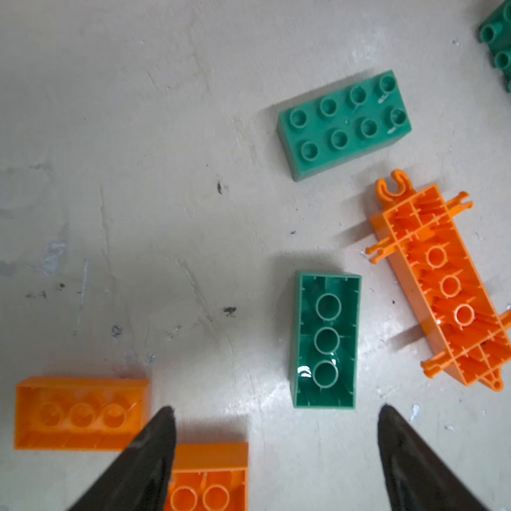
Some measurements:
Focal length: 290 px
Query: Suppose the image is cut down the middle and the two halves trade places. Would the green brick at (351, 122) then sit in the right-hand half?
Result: no
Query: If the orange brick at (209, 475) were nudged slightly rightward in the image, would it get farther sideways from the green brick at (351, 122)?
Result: no
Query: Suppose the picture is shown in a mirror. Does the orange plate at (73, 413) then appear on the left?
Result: no
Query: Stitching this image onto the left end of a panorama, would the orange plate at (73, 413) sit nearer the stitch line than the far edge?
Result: no
